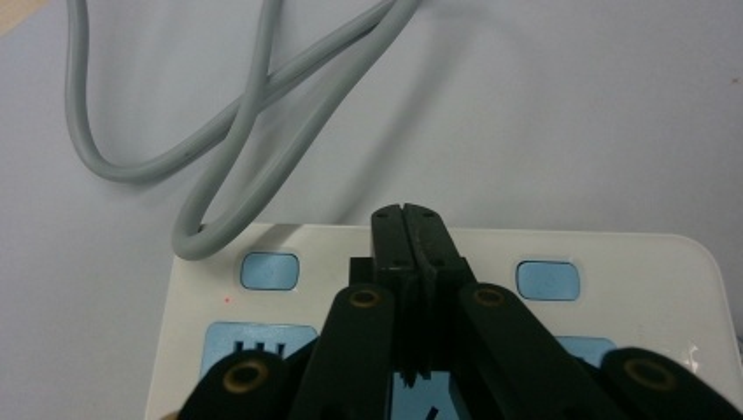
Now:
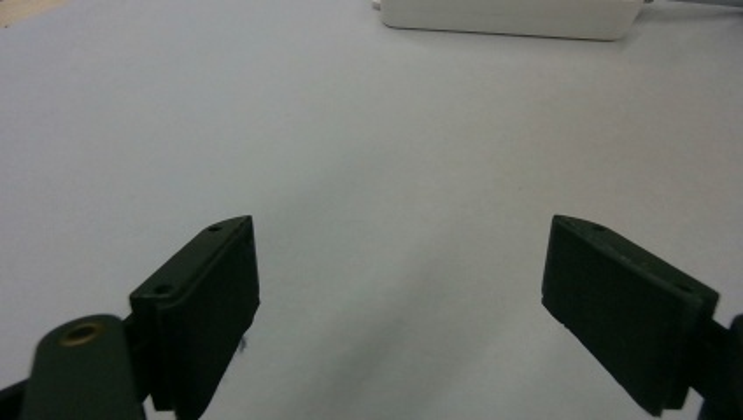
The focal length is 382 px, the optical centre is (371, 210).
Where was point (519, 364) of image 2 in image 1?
out of view
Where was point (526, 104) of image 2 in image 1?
out of view
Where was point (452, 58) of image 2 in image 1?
out of view
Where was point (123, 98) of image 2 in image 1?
out of view
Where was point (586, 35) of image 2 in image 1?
out of view
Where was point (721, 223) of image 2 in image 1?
out of view
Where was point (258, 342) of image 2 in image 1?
out of view
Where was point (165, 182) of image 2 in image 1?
out of view
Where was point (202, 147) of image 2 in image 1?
out of view
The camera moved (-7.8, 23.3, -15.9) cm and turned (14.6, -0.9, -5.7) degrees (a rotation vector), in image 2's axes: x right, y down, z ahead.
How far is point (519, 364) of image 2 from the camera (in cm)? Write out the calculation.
In image 1: out of view, so can't triangulate
Depth ≈ 14.9 cm
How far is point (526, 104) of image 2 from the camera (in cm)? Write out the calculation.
In image 1: out of view, so can't triangulate
Depth ≈ 22.7 cm
